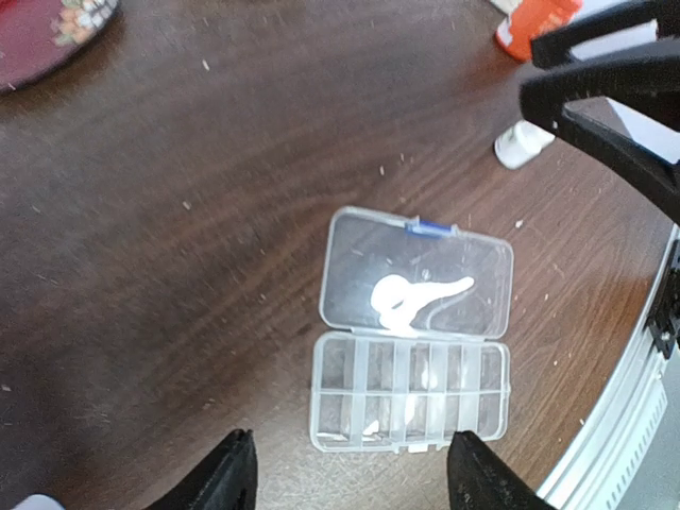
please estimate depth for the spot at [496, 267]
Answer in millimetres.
253 mm
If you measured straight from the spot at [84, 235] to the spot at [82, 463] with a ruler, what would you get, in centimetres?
13.2 cm
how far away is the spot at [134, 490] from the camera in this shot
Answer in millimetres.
146 mm
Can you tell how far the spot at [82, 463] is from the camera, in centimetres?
14.0 cm
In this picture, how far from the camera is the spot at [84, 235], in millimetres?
170 mm
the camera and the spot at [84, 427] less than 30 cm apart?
yes
